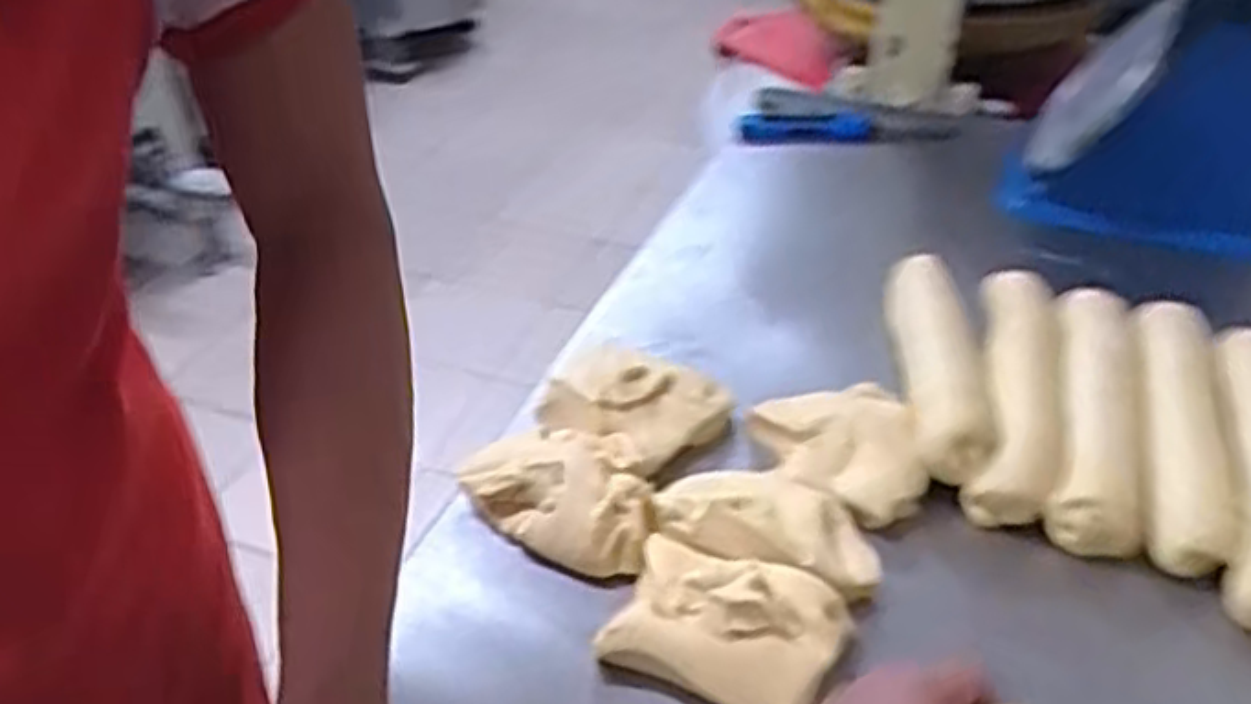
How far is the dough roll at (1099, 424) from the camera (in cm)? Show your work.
Opposite edges: (1094, 290), (1092, 556)
Actual size ≈ 19.4 cm
Size in the image = sqrt((1094 - 1092)^2 + (556 - 290)^2) = 266 px
Focal length ≈ 1150 px
Distance = focal length * actual size / size in the image = 1150 * 19.4 / 266 = 83.9 cm
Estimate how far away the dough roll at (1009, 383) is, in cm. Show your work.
Opposite edges: (1031, 272), (1005, 526)
Actual size ≈ 18.9 cm
Size in the image = sqrt((1031 - 1005)^2 + (526 - 272)^2) = 255 px
Distance = focal length * actual size / size in the image = 1150 * 18.9 / 255 = 85.2 cm
